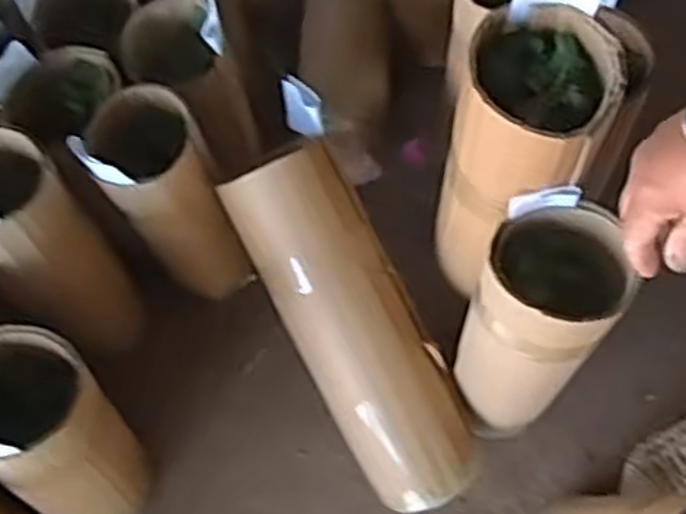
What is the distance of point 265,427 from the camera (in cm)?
112.9

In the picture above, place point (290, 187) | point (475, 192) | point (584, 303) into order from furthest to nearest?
1. point (290, 187)
2. point (475, 192)
3. point (584, 303)

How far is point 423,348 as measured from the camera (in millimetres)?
991

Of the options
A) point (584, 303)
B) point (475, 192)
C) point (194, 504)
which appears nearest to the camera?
point (584, 303)

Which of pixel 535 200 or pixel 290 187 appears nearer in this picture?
pixel 535 200

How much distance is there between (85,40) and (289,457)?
0.568 m

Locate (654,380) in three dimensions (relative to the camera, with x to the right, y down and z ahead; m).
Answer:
(0.398, 0.158, 1.104)

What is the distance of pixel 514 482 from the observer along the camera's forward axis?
107.4cm

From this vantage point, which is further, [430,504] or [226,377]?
[226,377]

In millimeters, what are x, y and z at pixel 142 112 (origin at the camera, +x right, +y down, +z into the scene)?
(-224, -161, 980)

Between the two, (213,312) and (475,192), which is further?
(213,312)

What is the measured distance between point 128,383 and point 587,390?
57.6 centimetres

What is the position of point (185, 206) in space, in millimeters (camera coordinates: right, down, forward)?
(-173, -57, 971)

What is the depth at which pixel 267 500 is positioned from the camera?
1.097 m

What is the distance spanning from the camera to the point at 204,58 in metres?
1.033

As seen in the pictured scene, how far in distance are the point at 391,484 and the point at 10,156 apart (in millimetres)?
553

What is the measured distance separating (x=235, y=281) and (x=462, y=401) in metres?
0.352

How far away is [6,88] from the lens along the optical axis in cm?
94.1

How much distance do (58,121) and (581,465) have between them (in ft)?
2.437

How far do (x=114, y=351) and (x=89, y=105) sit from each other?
30.9 cm

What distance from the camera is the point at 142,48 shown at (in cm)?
102.2

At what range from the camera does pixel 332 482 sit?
43.47 inches

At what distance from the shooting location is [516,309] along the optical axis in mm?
745
